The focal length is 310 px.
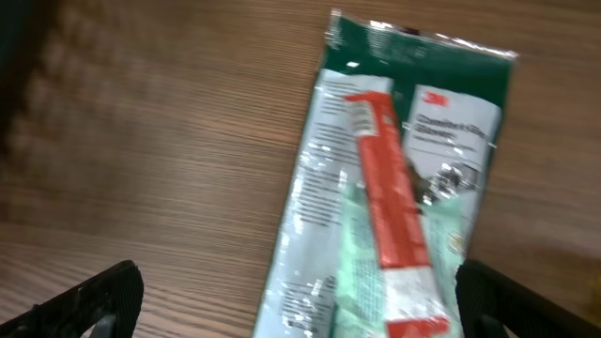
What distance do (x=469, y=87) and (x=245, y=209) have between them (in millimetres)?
188

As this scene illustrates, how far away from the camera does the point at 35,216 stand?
23.5 cm

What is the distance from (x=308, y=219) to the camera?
212mm

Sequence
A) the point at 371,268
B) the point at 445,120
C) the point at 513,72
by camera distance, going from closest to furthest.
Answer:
the point at 371,268
the point at 445,120
the point at 513,72

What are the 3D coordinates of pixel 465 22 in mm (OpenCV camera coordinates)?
(133, -119, 244)

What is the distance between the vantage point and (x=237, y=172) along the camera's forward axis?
233 millimetres

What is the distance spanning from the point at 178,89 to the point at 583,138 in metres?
0.314

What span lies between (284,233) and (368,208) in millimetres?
60

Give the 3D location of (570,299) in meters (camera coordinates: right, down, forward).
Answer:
(0.189, 0.091, 0.211)

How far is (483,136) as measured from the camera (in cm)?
21.4

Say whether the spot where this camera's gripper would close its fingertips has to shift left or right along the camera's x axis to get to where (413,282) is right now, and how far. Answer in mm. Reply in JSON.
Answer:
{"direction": "right", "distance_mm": 63}

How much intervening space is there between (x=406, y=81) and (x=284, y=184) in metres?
0.119

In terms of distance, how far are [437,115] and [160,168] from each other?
21.0cm

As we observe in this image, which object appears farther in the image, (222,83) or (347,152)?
(222,83)

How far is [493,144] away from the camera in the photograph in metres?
0.218

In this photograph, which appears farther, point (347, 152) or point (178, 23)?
point (178, 23)

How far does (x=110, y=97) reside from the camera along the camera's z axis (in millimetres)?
245

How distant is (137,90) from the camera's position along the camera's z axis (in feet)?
0.804

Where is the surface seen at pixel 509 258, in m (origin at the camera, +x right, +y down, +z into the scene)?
(0.149, 0.064, 0.216)

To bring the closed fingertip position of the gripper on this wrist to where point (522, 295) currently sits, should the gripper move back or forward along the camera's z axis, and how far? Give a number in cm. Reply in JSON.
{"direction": "back", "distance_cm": 2.6}

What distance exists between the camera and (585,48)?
0.777 feet

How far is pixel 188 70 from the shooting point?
24.6 centimetres

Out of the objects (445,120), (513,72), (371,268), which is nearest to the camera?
(371,268)

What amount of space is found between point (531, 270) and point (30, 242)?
374 millimetres

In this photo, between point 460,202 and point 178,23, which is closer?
point 460,202

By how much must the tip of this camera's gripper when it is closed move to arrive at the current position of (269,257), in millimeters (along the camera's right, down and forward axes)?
(-22, 31, 128)

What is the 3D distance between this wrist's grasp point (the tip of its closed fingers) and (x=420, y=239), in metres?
0.104
